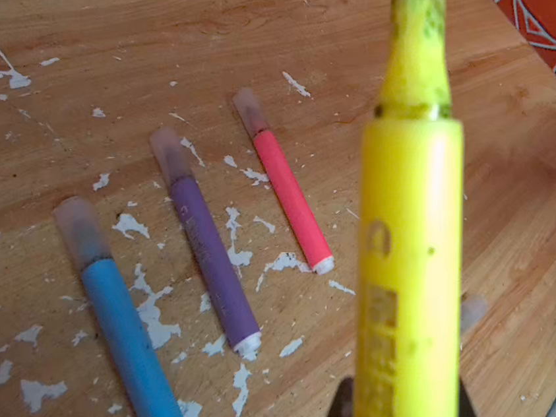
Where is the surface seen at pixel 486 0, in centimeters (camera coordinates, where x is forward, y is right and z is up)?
(53.3, 28.0, 26.5)

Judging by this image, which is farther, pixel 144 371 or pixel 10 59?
pixel 10 59

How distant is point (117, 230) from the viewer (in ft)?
0.895

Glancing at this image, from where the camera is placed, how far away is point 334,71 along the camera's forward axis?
1.240 feet

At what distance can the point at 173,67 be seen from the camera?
0.330m

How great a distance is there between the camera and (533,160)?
411mm

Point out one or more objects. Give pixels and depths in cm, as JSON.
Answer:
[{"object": "held pen", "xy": [409, 289], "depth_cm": 5.5}]

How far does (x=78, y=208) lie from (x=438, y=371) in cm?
23.9

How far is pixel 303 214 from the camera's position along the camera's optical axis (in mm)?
293

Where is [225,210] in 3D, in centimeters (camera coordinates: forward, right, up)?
(29.5, -2.9, 0.1)

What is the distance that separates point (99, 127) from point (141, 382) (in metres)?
0.142

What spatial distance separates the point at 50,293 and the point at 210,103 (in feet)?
0.466

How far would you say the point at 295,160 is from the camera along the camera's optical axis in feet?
1.071

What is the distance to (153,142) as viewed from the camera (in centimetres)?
29.3

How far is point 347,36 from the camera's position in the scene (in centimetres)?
40.6

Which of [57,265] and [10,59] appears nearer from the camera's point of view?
[57,265]

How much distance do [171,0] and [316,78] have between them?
0.404 ft

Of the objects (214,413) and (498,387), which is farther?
(498,387)
